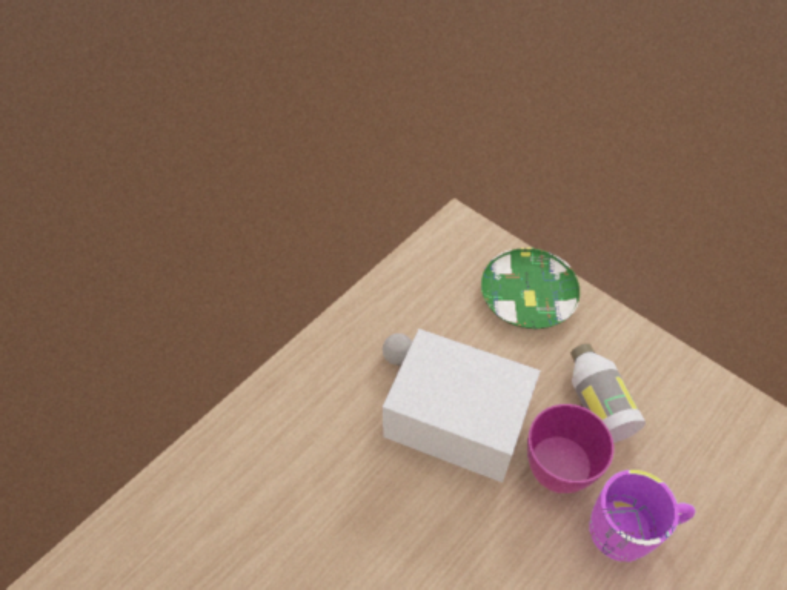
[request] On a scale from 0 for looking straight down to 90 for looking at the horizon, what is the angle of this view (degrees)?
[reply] 35 degrees.
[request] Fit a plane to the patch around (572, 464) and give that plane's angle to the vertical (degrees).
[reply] 90 degrees.
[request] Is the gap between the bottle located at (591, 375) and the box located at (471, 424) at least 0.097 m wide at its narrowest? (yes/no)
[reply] No.
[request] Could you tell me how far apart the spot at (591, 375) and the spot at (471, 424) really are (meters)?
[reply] 0.181 m.
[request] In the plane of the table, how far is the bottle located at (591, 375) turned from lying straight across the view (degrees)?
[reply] 74 degrees.
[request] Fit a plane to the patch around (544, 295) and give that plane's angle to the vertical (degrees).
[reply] 90 degrees.
